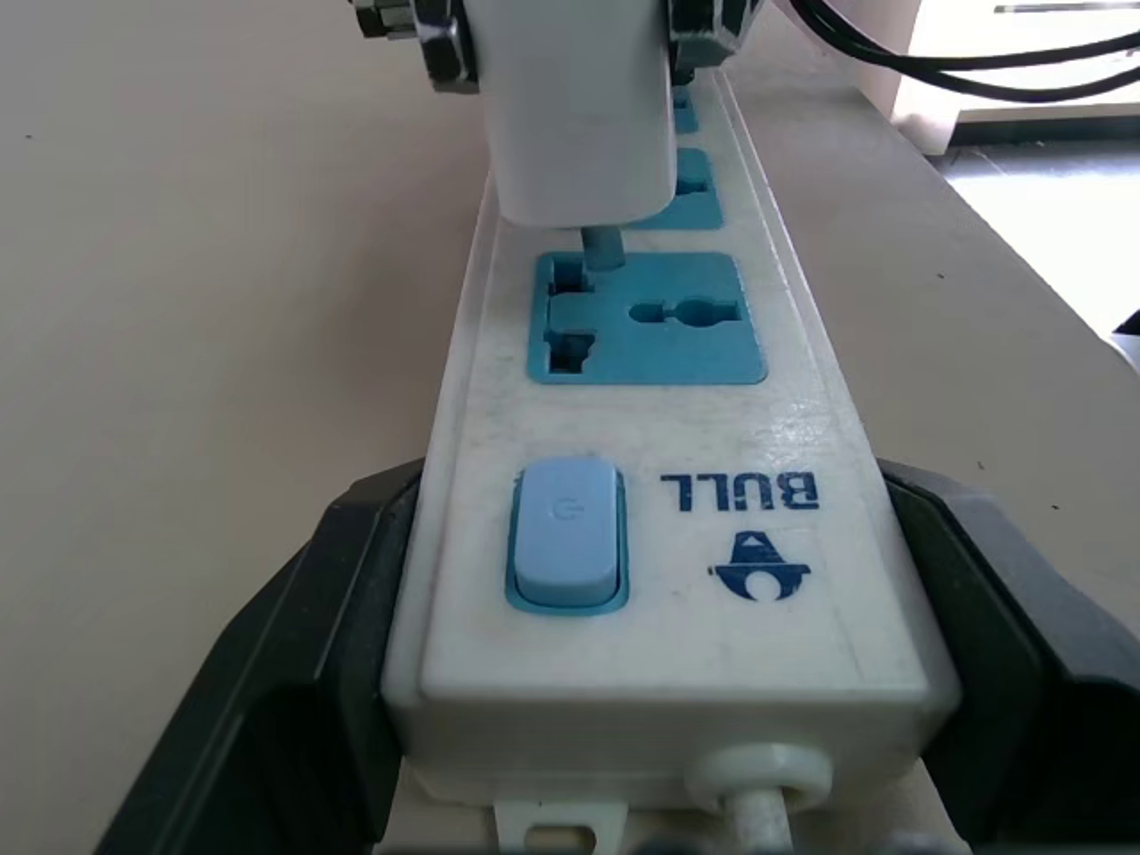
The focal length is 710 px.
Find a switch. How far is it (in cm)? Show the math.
Location: (569, 529)
Edges: (510, 536), (626, 536)
Apparent size = 626 - 510 = 116 px
Physical size ≈ 1.2 cm
Distance = focal length · physical size / apparent size = 710 · 1.2 / 116 = 7.3 cm
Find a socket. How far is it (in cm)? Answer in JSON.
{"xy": [645, 319], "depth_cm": 11.1}
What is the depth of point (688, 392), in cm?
9.4
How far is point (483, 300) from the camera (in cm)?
11.2
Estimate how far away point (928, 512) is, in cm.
7.7
